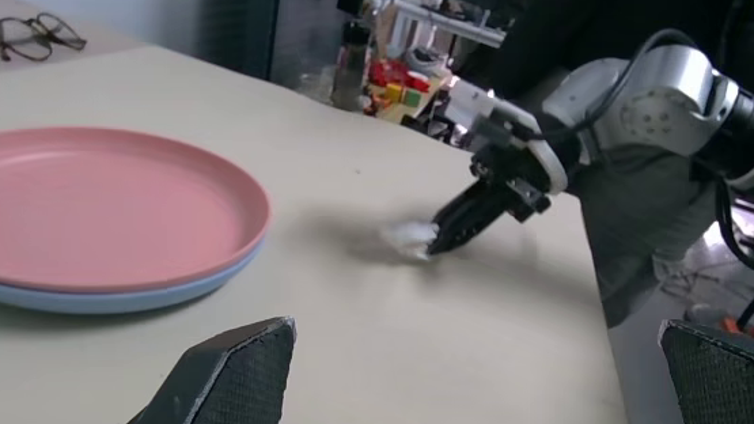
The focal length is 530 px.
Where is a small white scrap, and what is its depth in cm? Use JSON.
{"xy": [410, 237], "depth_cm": 41.4}
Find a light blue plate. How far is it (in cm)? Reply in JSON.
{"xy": [40, 301], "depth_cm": 25.0}
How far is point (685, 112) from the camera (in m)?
0.348
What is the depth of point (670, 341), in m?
0.098
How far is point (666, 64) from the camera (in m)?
0.349
